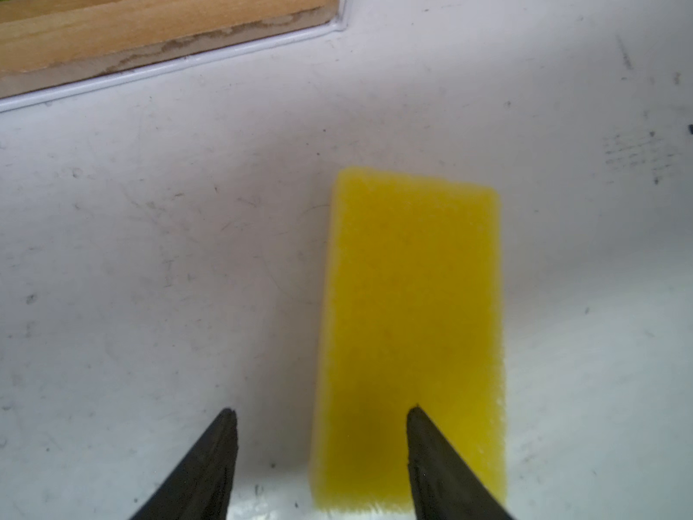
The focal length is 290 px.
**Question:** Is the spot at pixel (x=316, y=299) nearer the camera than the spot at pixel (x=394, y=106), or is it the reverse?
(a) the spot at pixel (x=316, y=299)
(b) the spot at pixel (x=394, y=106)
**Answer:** a

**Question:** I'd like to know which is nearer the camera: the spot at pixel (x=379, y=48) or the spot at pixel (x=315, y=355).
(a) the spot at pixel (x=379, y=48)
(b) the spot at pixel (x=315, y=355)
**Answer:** b

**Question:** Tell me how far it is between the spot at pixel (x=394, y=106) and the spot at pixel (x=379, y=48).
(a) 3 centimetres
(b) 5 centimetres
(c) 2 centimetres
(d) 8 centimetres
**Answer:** a

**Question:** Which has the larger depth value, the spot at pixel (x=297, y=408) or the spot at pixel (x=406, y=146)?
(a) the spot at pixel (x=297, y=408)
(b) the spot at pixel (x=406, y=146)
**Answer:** b

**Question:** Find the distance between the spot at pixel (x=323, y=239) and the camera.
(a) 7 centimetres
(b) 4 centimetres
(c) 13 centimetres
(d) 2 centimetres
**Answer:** c

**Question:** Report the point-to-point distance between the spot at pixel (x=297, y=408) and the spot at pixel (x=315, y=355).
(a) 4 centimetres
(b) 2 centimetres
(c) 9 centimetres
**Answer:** b

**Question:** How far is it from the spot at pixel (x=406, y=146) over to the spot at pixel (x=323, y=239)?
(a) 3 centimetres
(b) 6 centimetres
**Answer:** b

